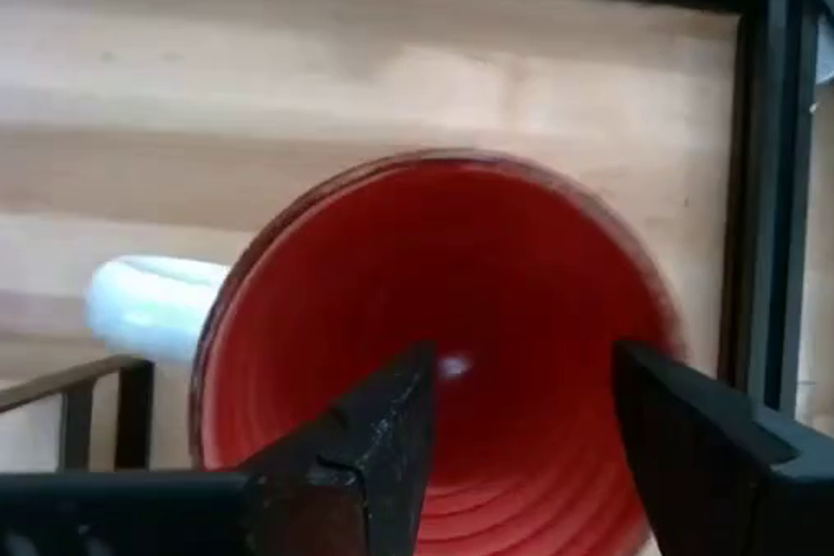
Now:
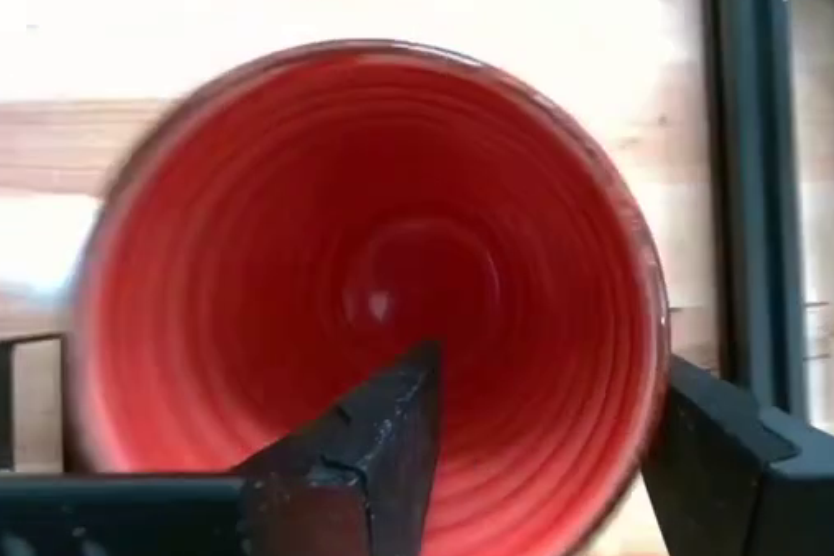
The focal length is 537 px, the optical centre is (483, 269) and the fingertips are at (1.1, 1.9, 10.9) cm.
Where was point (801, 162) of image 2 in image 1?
[807, 251]
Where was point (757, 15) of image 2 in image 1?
[784, 121]
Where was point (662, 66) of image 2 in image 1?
[690, 153]
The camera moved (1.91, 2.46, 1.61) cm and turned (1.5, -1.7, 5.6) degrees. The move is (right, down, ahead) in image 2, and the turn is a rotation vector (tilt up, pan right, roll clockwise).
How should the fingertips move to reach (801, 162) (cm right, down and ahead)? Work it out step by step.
Same point in image 1: (807, 251)
Lens distortion: small
Without the rotation = (807, 251) rotated by (-1.5, 1.7, -5.6) degrees = (826, 232)
Parallax in y = 232 − 162 = 70 px
Pixels from centre = 232 − 269 = -37 px
Depth = (focal length × move down − pixels from centre × move ahead) ÷ parallax = (537 × 2.46 − (-37) × 1.61) ÷ 70 = (1321.02 − (-59.57)) ÷ 70 = 1380.59 ÷ 70 = 19.7 cm
Right of the camera ≈ 11.8 cm
Down from the camera ≈ -4.0 cm
From the fingertips = (right, down, depth) − fingertips = (11.8, -4.0, 19.7) − (1.1, 1.9, 10.9) = (10.7, -5.9, 8.8) cm
Would closing now pinch that exact spot? no
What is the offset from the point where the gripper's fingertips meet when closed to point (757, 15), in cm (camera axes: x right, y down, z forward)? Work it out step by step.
Same point in image 1: (784, 121)
Lens distortion: small
Without the rotation = (784, 121) rotated by (-1.5, 1.7, -5.6) degrees = (787, 104)
Parallax in y = 104 − 15 = 89 px
Pixels from centre = 104 − 269 = -165 px
Depth = (focal length × move down − pixels from centre × move ahead) ÷ parallax = (537 × 2.46 − (-165) × 1.61) ÷ 89 = (1321.02 − (-265.65)) ÷ 89 = 1586.67 ÷ 89 = 17.8 cm
Right of the camera = (x − centre x) × depth ÷ focal length = (757 − 483) × 17.8 ÷ 537 = 9.1 cm
Down from the camera = (y − centre y) × depth ÷ focal length = (15 − 269) × 17.8 ÷ 537 = -8.4 cm
From the fingertips = (right, down, depth) − fingertips = (9.1, -8.4, 17.8) − (1.1, 1.9, 10.9) = (8.0, -10.3, 6.9) cm
Would closing now pinch that exact spot? no
